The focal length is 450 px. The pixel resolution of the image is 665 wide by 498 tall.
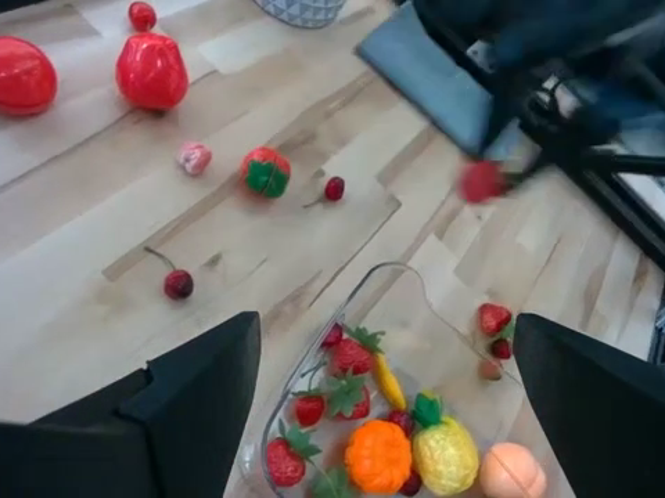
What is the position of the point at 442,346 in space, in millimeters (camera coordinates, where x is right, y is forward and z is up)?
(107, 431, -95)

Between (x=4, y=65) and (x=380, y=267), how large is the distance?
1.113ft

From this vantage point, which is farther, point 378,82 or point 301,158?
point 378,82

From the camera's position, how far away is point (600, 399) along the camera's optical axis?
0.074 m

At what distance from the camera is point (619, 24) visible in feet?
0.693

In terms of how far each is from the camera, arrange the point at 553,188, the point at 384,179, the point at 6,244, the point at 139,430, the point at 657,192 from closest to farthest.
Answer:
the point at 139,430, the point at 6,244, the point at 384,179, the point at 553,188, the point at 657,192

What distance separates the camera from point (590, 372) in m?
0.076

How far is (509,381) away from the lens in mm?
445

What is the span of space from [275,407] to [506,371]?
244mm

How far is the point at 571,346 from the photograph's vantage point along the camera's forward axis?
0.083m

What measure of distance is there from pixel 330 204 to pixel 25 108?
0.852ft

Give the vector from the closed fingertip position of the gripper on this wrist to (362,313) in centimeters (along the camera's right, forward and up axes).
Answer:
(1.4, 30.2, -3.9)

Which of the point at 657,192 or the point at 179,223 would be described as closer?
the point at 179,223

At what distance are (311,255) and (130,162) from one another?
17.2 centimetres

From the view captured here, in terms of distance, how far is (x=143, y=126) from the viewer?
0.399 m

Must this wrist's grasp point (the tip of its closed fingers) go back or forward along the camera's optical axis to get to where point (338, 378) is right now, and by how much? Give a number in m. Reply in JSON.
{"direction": "forward", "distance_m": 0.249}

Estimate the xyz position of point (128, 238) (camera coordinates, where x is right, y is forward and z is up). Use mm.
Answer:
(-159, 354, 8)

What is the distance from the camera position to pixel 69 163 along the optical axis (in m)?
0.360

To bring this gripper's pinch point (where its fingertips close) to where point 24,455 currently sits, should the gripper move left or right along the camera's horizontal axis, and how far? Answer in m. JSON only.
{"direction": "left", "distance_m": 0.041}

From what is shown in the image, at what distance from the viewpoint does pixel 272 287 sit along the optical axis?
0.386 m

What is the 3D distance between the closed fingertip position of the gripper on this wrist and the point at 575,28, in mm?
186

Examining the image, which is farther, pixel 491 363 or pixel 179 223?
pixel 491 363

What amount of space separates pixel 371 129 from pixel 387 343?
25.0cm

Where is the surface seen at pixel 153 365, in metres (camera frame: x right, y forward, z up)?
(-0.030, 0.077, -0.020)

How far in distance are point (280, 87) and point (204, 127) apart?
10.7 cm

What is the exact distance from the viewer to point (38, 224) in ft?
1.090

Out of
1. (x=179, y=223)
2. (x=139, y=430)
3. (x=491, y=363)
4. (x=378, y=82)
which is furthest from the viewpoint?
(x=378, y=82)
